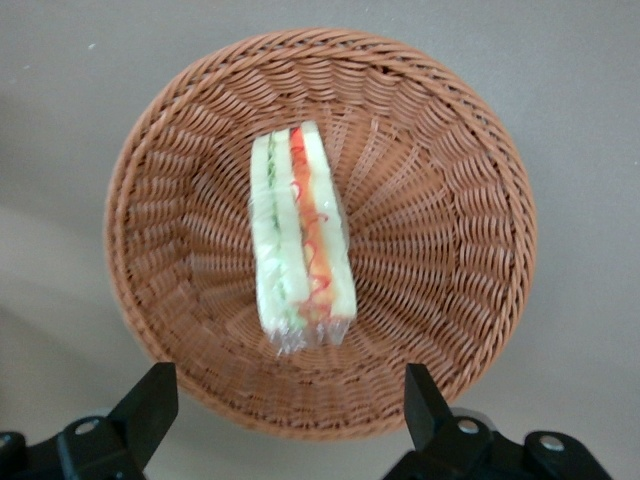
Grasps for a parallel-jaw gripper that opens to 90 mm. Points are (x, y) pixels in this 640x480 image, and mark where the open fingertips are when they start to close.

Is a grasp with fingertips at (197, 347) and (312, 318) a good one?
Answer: No

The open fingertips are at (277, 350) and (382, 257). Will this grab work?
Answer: Yes

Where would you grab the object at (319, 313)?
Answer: [[246, 289], [366, 254]]

